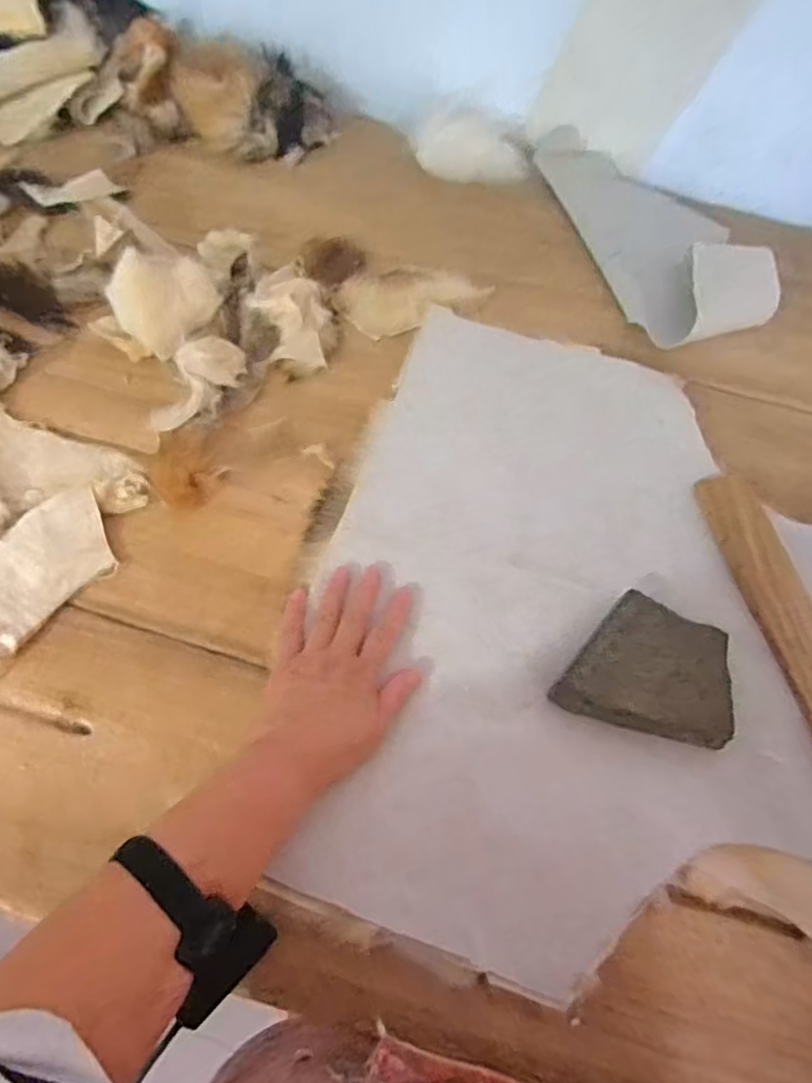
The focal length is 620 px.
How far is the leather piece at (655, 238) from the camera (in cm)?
72.2
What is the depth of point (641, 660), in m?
0.477
